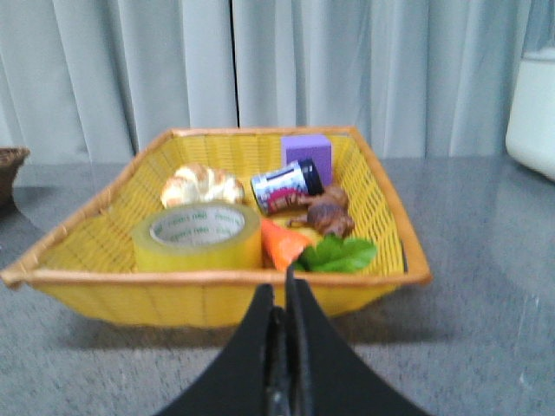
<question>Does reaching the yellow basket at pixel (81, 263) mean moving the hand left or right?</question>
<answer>Left</answer>
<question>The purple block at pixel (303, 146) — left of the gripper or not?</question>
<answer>No</answer>
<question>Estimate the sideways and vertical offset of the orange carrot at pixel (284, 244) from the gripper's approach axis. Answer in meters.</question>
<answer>0.003 m right, then 0.096 m down</answer>
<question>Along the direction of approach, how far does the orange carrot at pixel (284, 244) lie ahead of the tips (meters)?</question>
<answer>Around 0.233 m</answer>
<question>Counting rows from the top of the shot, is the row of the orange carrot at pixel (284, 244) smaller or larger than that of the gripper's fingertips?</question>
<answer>Smaller</answer>
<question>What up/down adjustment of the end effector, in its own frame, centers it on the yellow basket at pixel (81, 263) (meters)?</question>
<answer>0.102 m down</answer>
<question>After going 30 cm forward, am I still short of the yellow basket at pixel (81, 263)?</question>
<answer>No</answer>
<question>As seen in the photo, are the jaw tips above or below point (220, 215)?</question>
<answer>Below</answer>
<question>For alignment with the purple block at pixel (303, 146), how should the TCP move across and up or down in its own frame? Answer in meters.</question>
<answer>0.031 m right, then 0.057 m down</answer>
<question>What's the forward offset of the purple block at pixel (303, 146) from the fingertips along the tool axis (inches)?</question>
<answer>Around 16.8 in</answer>
